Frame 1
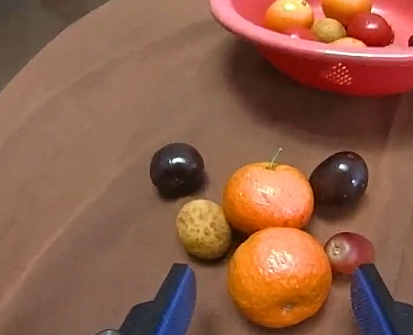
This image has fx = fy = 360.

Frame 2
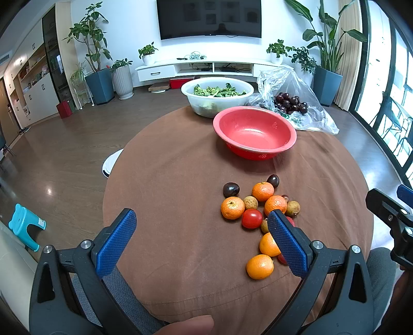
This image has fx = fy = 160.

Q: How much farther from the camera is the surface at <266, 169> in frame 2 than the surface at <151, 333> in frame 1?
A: 0.236 meters
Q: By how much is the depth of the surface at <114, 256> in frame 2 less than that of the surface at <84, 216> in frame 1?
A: 0.132 meters
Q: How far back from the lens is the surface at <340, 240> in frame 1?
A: approx. 0.131 meters
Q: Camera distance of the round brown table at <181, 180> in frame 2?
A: approx. 0.311 meters
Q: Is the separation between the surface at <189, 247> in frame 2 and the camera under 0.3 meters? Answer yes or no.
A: yes
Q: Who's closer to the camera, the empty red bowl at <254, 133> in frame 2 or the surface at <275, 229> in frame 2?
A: the surface at <275, 229> in frame 2
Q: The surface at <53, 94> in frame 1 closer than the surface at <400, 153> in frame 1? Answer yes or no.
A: no
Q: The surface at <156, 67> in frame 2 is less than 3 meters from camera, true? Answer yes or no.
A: yes
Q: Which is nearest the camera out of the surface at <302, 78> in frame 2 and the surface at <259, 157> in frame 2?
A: the surface at <259, 157> in frame 2
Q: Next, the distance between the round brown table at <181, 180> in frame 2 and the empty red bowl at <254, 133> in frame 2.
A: approx. 0.239 meters
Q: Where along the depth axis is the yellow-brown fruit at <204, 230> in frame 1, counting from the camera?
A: approx. 0.151 meters
